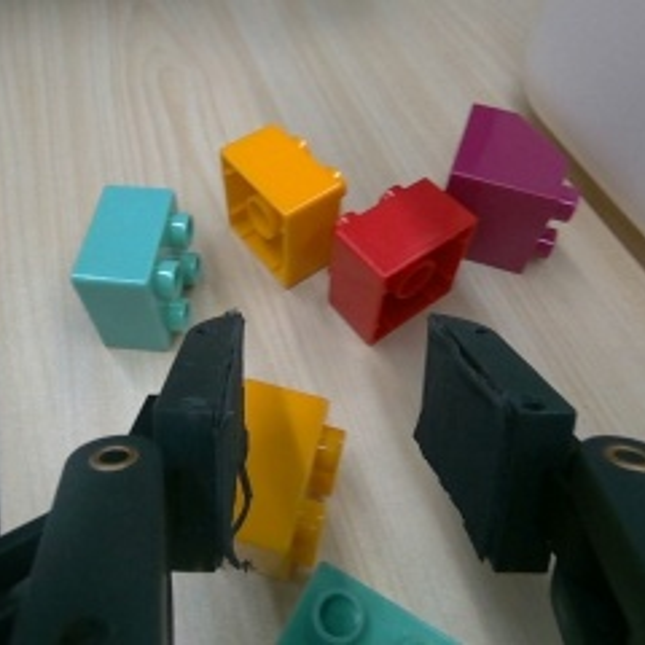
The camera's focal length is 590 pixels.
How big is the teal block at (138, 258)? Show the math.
Actual size ≈ 4.2 cm
Opposite edges: (121, 345), (152, 189)
Size in the image = √((152 − 121)² + (345 − 189)²) = 159 px
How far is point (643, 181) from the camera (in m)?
0.162
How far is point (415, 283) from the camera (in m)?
0.156
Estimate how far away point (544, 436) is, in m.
0.071
